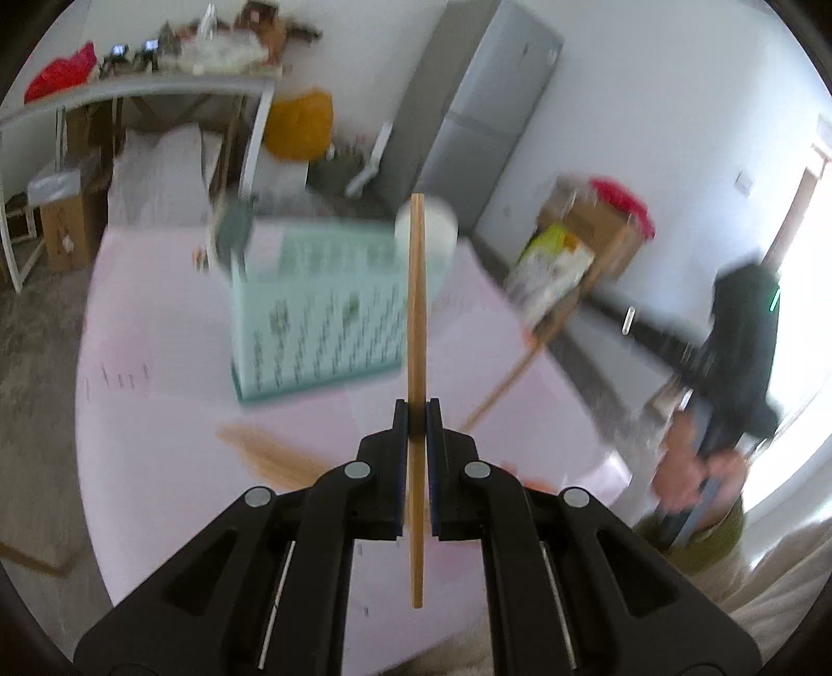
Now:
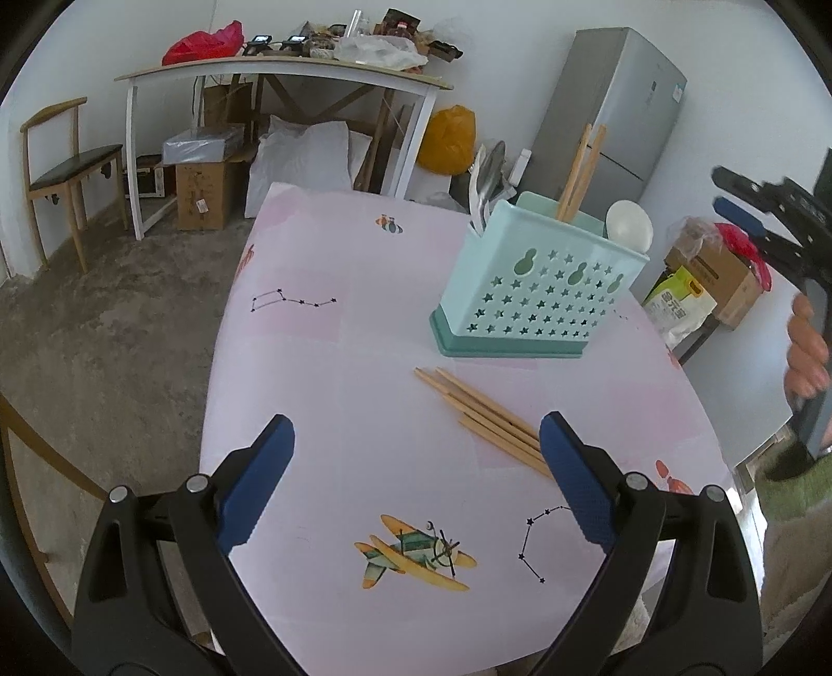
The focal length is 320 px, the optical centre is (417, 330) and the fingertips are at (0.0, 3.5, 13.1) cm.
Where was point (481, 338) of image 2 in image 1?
[271, 385]
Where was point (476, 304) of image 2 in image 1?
[249, 360]
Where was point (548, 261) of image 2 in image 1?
[309, 304]
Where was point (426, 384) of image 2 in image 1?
[223, 440]
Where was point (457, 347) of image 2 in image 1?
[252, 396]
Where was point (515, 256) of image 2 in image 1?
[265, 312]
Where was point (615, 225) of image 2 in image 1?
[404, 242]
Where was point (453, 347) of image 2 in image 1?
[248, 397]
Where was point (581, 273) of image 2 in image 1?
[356, 303]
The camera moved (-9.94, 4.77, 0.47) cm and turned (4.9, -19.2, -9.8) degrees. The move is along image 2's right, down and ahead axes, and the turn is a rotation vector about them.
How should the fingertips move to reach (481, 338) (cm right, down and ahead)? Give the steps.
Same point in image 1: (271, 385)
Lens distortion: too large to triangulate
Estimated depth ≈ 27.4 cm
Right of the camera = (x − centre x) × depth ÷ focal length = (481 − 417) × 27.4 ÷ 320 = 5.5 cm
Down from the camera = (y − centre y) × depth ÷ focal length = (338 − 330) × 27.4 ÷ 320 = 0.7 cm
Offset = (right, down, depth) − fingertips = (5.5, 0.7, 27.4) − (0.0, 3.5, 13.1) = (5.5, -2.8, 14.3) cm
Would the fingertips close on that exact spot? no
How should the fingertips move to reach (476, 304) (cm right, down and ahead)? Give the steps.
Same point in image 1: (249, 360)
Lens distortion: too large to triangulate
Estimated depth ≈ 24.5 cm
Right of the camera = (x − centre x) × depth ÷ focal length = (476 − 417) × 24.5 ÷ 320 = 4.5 cm
Down from the camera = (y − centre y) × depth ÷ focal length = (304 − 330) × 24.5 ÷ 320 = -2.0 cm
Offset = (right, down, depth) − fingertips = (4.5, -2.0, 24.5) − (0.0, 3.5, 13.1) = (4.5, -5.5, 11.4) cm
Would the fingertips close on that exact spot? no
